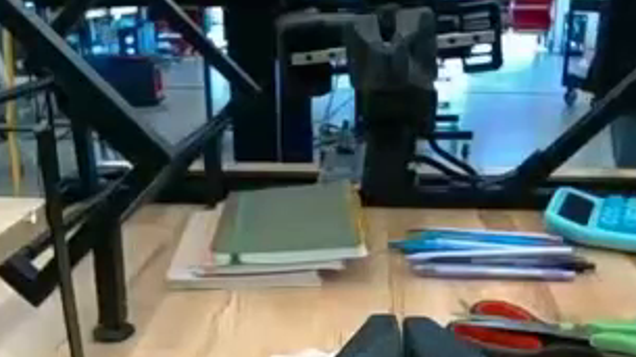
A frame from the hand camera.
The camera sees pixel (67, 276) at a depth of 31.9 centimeters.
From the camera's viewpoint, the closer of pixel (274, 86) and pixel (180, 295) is pixel (180, 295).
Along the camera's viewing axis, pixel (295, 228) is 59.8 centimeters out.
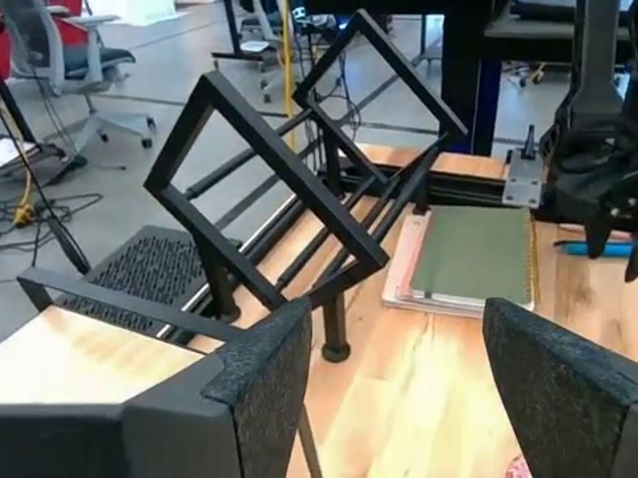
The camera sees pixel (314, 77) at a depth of 58.2 centimeters.
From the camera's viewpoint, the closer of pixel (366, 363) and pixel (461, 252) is pixel (366, 363).
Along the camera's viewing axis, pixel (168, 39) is 479.9 centimeters out.
